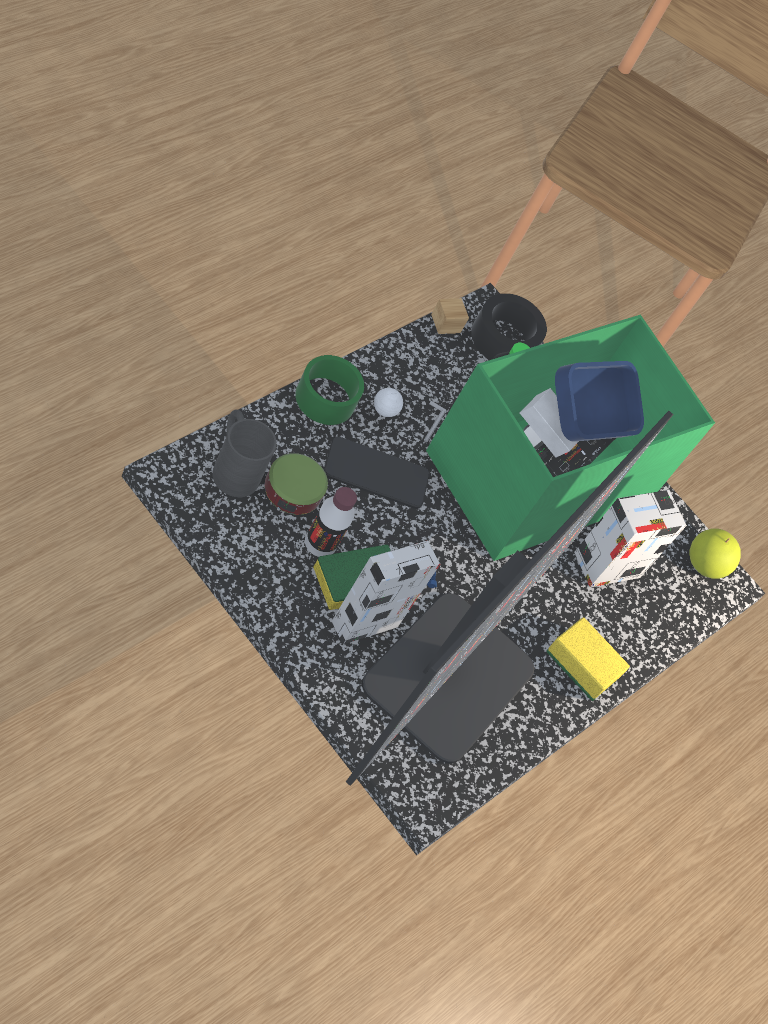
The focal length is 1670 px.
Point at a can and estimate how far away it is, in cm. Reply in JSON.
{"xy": [296, 484], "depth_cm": 232.4}
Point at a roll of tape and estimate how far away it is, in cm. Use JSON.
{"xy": [336, 374], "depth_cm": 247.0}
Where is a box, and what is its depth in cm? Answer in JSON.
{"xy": [385, 591], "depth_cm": 214.6}
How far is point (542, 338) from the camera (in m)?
2.593
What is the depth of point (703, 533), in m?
2.482
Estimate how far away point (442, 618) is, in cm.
231.3
